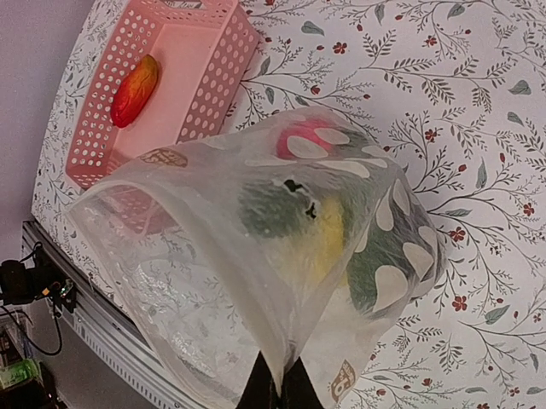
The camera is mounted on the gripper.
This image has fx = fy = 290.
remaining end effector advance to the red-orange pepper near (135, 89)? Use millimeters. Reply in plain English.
Measured along the approach axis, the fingertips are short of the red-orange pepper near (135, 89) by 332 mm.
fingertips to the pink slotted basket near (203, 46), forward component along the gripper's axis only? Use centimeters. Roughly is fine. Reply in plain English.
The fingertips would draw even with the pink slotted basket near (203, 46) after a forward move of 36 cm.
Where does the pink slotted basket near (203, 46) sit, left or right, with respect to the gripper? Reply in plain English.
From the hand's current position, the pink slotted basket near (203, 46) is to the left.
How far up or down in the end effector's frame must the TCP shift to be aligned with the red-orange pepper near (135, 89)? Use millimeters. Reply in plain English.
The TCP, moving up or down in the gripper frame to center on the red-orange pepper near (135, 89), needs to go 80 mm up.
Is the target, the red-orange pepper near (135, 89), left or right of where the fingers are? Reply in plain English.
For alignment with the red-orange pepper near (135, 89), the direction of travel is left.
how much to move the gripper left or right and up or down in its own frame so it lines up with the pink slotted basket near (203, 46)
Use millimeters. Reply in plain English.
The sideways and vertical offset from the gripper's axis to the pink slotted basket near (203, 46) is 99 mm left and 133 mm up.
